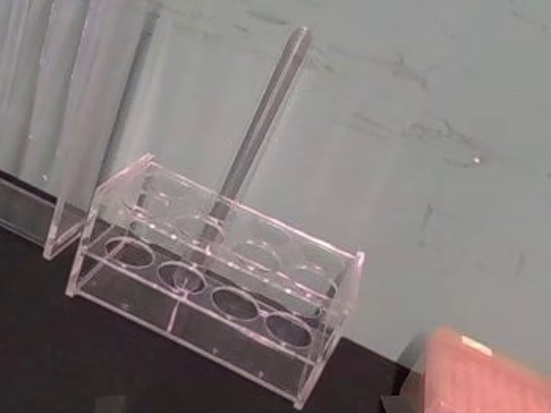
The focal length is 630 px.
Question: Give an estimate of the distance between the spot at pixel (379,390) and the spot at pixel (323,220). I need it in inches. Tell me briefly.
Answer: That's roughly 4 inches.

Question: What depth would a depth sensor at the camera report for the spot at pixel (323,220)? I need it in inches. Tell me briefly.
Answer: 16 inches, roughly.

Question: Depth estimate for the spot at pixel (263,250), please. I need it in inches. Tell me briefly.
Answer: 17 inches or so.

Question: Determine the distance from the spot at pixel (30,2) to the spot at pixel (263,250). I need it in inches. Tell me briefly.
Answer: About 9 inches.

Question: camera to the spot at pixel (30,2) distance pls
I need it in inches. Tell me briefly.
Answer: The depth is 16 inches.

